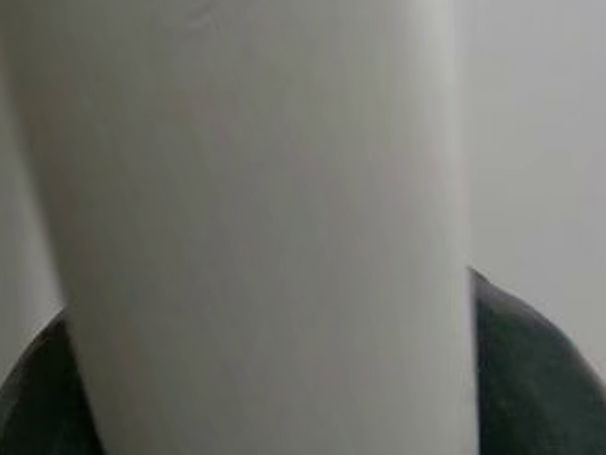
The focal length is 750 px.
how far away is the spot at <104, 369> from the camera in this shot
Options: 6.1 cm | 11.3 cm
6.1 cm
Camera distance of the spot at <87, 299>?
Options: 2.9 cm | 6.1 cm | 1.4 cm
6.1 cm
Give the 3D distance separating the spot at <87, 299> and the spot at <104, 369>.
0.6 cm
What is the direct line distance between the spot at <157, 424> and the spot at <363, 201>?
2.5 cm
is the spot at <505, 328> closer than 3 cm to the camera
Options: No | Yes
No
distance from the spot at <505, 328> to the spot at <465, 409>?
0.9 cm
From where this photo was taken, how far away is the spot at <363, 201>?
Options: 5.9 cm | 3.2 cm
5.9 cm
